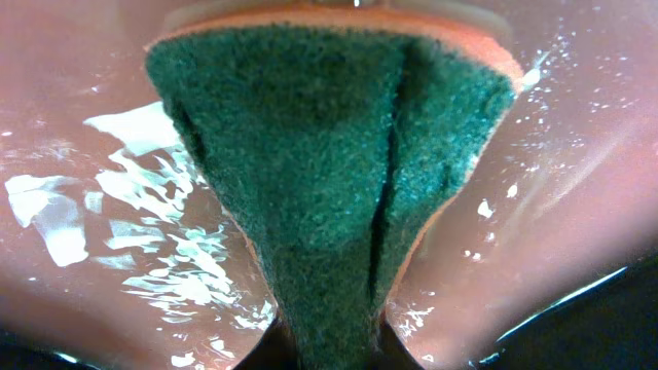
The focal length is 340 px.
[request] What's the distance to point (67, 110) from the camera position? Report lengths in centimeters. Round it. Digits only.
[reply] 6
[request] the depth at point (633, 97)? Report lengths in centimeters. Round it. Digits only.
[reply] 7
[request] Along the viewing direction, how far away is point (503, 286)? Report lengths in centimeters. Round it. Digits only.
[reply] 9
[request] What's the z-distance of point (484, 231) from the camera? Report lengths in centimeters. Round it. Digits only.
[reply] 8
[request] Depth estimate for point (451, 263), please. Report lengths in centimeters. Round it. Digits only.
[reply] 9
